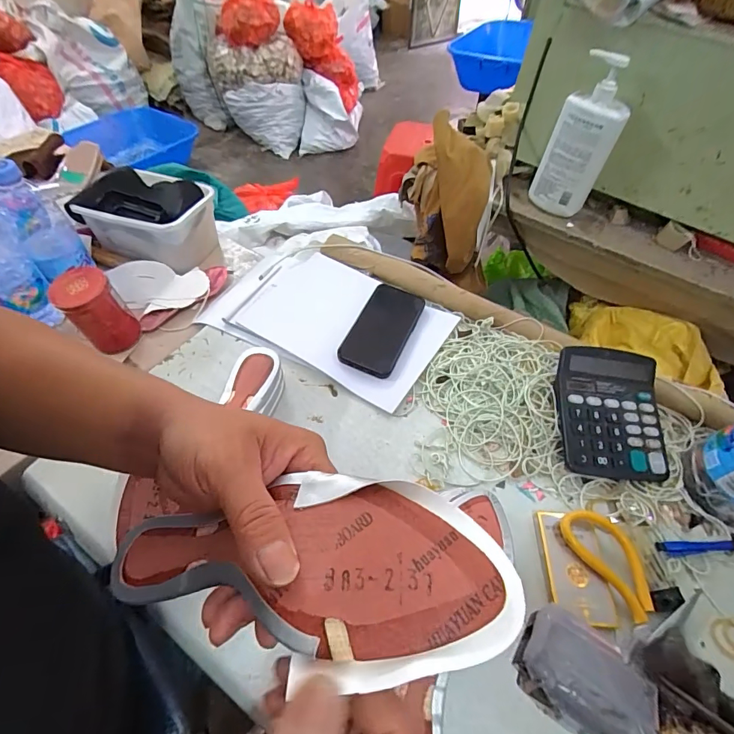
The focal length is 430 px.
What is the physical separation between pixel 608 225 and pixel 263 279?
720 millimetres

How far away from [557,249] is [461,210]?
0.224 m

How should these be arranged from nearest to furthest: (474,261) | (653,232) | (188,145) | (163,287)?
(163,287) < (653,232) < (474,261) < (188,145)

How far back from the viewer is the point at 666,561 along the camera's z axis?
41.5 centimetres

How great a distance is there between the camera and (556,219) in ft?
2.933

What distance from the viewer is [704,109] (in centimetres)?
70.7

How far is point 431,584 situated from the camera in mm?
195

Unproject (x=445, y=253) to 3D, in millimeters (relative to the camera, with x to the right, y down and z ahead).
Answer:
(183, -263, 990)

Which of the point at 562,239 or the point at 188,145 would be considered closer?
the point at 562,239

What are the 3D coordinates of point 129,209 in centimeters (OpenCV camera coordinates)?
(-36.9, -24.4, 66.2)

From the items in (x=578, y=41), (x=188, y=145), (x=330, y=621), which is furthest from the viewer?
(x=188, y=145)

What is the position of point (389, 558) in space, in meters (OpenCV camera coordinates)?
(0.011, 0.091, 0.202)

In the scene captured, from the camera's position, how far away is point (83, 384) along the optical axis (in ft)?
0.949

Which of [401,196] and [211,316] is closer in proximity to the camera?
[211,316]

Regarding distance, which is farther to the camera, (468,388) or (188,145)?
(188,145)

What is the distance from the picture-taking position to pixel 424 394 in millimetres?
531

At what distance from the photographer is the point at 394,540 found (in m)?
0.207

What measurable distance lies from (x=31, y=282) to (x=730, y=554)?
2.871ft

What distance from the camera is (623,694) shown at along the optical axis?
0.211 m

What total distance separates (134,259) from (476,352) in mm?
561

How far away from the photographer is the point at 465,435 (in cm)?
49.6

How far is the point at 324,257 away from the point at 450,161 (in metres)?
0.408

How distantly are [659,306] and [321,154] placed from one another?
7.262 feet
